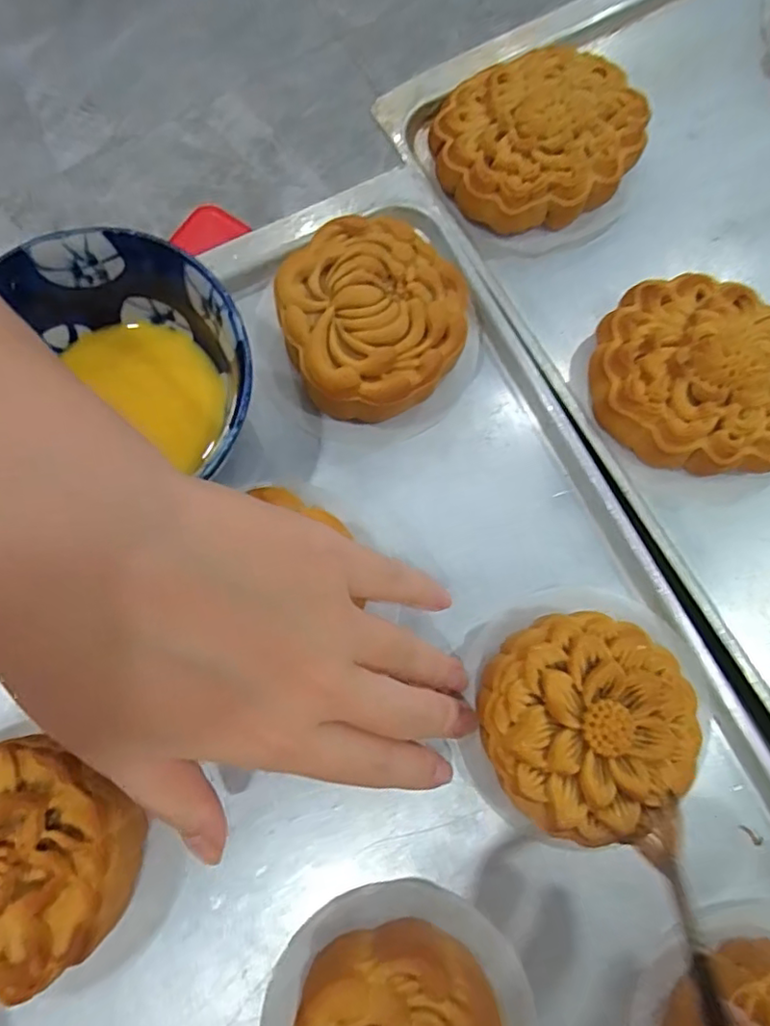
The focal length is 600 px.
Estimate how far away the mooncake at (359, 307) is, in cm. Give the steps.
Endpoints: (371, 215), (371, 423)
Physical size ≈ 8.6 cm
Apparent size = 423 - 215 = 208 px
Depth = focal length × physical size / apparent size = 600 × 8.6 / 208 = 24.8 cm
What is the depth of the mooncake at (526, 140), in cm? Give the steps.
Endpoints: (428, 140), (647, 140)
Physical size ≈ 9.8 cm
Apparent size = 647 - 428 = 219 px
Depth = focal length × physical size / apparent size = 600 × 9.8 / 219 = 26.8 cm
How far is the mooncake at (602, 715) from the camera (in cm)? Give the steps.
Endpoints: (589, 611), (589, 847)
Physical size ≈ 8.6 cm
Apparent size = 847 - 611 = 236 px
Depth = focal length × physical size / apparent size = 600 × 8.6 / 236 = 21.9 cm
